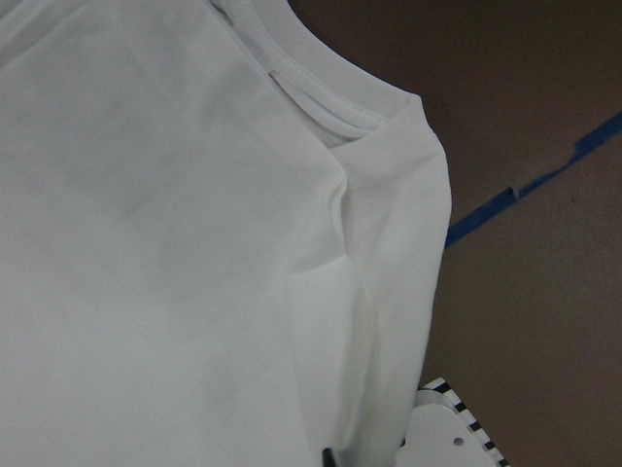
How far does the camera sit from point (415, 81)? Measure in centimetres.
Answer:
It's roughly 24.8 cm from the lens.
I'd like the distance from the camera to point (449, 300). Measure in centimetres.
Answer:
About 27.8 cm.
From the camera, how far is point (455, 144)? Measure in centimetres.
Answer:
Approximately 25.6 cm.
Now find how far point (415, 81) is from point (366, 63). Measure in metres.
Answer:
Somewhere around 0.029 m.
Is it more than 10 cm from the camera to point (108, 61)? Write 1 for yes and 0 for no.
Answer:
1
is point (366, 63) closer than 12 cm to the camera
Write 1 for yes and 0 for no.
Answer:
0
